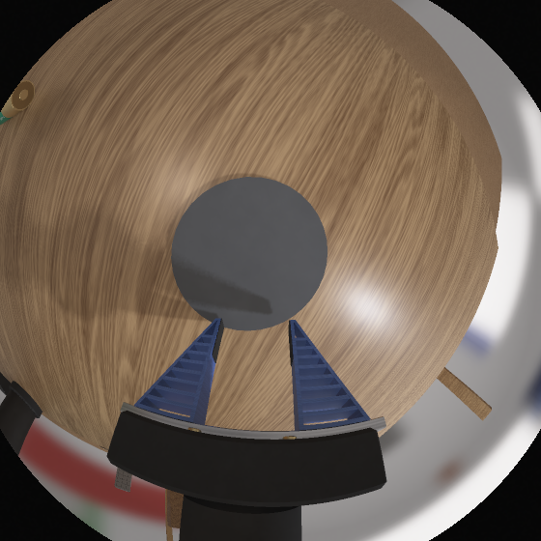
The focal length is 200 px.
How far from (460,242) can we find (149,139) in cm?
34.6

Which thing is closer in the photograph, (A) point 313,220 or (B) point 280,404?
(A) point 313,220

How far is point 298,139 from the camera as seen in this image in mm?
103

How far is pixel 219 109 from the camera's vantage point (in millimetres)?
87

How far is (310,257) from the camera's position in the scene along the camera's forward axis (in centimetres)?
12.4

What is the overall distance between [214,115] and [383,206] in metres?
0.14

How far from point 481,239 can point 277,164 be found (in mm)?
380

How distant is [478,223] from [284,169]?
1.120 ft

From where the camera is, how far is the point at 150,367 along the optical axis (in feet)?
0.42

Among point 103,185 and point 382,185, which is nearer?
point 103,185

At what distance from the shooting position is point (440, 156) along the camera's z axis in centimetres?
13.0

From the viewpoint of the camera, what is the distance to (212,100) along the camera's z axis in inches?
3.31

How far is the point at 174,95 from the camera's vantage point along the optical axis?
77mm

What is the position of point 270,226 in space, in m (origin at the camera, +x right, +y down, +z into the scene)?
(0.000, -0.026, 0.113)

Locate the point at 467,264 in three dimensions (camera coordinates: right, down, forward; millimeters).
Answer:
(307, -10, 194)

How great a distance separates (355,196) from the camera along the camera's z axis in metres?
0.12

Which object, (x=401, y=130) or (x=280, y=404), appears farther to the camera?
(x=280, y=404)
